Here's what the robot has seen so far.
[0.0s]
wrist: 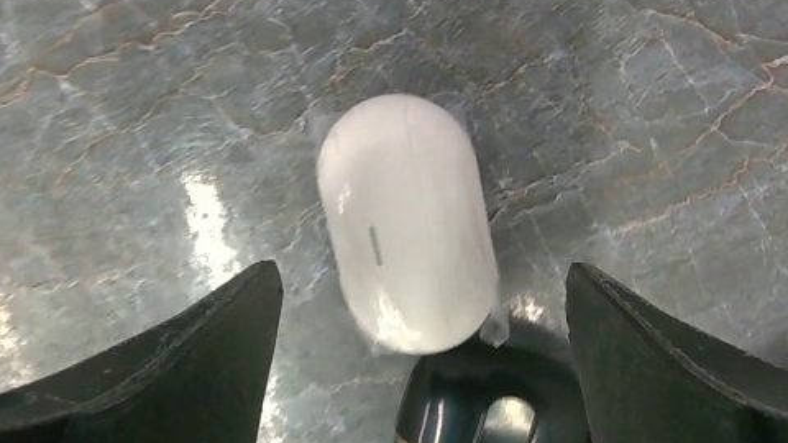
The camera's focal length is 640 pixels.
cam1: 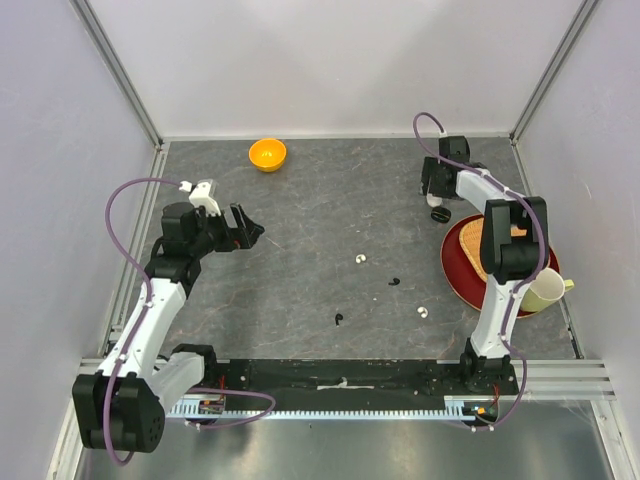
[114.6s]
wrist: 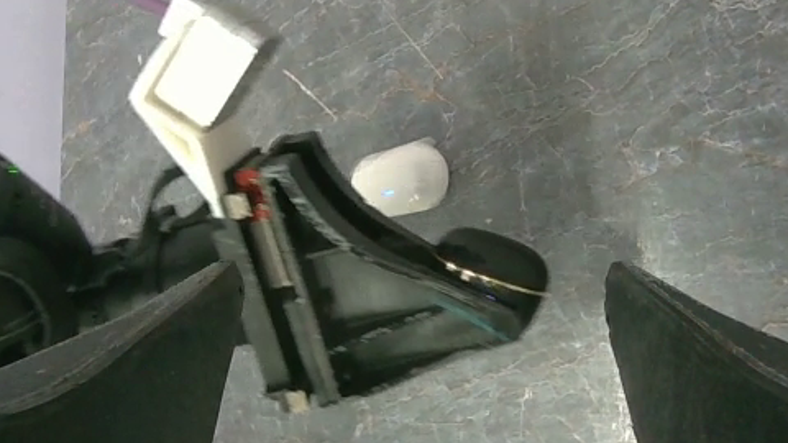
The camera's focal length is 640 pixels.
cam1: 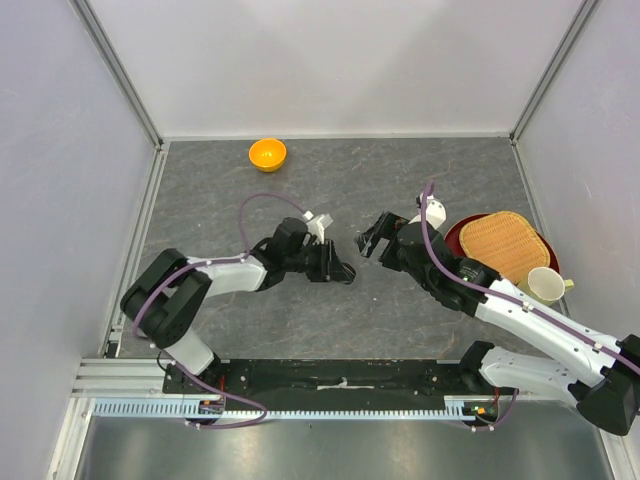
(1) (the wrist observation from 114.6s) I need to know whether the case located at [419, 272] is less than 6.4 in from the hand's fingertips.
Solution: yep
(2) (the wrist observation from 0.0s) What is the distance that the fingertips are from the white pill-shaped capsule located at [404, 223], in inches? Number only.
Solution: 0.5
